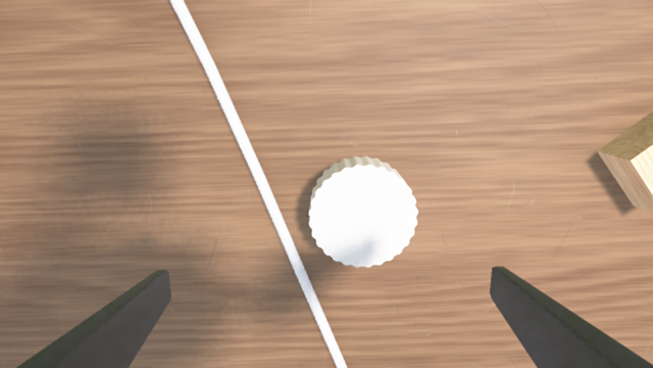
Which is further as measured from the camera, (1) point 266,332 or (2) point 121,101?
(1) point 266,332

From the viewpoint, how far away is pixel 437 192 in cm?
20.1

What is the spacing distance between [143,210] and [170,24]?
0.303 feet

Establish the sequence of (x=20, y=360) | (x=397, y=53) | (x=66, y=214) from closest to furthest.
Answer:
(x=397, y=53) → (x=66, y=214) → (x=20, y=360)

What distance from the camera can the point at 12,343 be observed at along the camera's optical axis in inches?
8.83

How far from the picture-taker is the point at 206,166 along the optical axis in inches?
7.77

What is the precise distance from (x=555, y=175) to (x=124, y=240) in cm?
22.4

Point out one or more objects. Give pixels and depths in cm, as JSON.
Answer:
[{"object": "cap", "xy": [362, 212], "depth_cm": 18.3}]

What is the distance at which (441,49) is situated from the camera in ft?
0.60

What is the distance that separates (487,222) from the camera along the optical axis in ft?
0.68

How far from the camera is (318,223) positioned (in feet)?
0.60

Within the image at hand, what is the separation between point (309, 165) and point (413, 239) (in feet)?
0.22

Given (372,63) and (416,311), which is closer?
(372,63)

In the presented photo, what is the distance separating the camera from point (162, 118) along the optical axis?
7.52 inches

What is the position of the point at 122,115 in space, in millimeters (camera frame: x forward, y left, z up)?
(191, 98, 33)

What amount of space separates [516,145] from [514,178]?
0.02 meters

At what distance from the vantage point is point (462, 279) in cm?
21.4

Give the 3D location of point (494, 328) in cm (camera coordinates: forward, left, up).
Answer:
(22.2, -9.5, -8.1)
